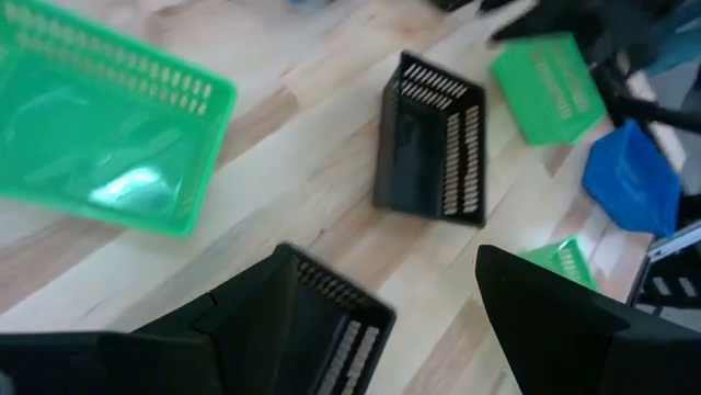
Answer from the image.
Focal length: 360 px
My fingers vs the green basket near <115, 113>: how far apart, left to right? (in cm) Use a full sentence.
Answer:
With respect to the gripper tips, the lateral displacement of the green basket near <115, 113> is 18.8 cm to the left.
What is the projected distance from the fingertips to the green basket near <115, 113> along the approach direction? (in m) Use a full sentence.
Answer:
To be level with the green basket near <115, 113>, the gripper must still advance 0.170 m.
